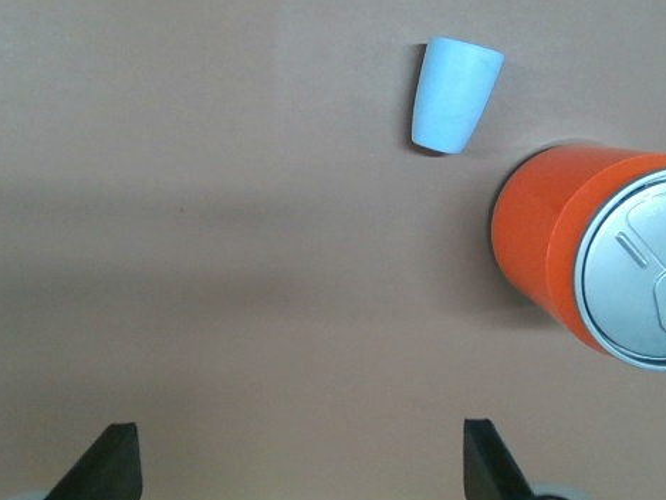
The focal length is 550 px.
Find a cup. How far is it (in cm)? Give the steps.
Location: (455, 97)
Edge pixels: (438, 153), (467, 43)
Span in the image = sqrt((467 - 438)^2 + (153 - 43)^2) = 114 px
Real span ≈ 10.9 cm
Distance = focal length * real span / span in the image = 550 * 10.9 / 114 = 52.6 cm
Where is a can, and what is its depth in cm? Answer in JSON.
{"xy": [641, 254], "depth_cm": 42.1}
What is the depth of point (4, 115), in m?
0.591
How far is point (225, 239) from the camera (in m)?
0.621
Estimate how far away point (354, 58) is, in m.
0.584
